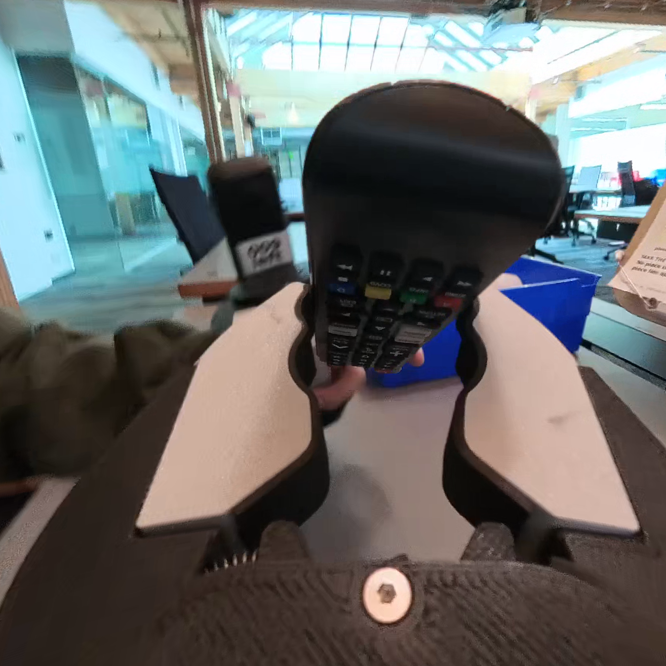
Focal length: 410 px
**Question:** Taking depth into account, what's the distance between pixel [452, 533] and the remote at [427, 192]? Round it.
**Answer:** 26 cm

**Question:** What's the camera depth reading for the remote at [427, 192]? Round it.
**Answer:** 7 cm

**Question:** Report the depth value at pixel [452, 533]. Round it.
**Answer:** 27 cm

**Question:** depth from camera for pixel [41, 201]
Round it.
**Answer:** 483 cm

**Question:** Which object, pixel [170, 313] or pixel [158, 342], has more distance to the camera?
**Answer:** pixel [170, 313]

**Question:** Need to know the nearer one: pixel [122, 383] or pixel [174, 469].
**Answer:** pixel [174, 469]

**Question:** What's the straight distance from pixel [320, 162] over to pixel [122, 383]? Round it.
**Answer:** 35 cm

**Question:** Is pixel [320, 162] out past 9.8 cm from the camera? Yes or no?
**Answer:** no

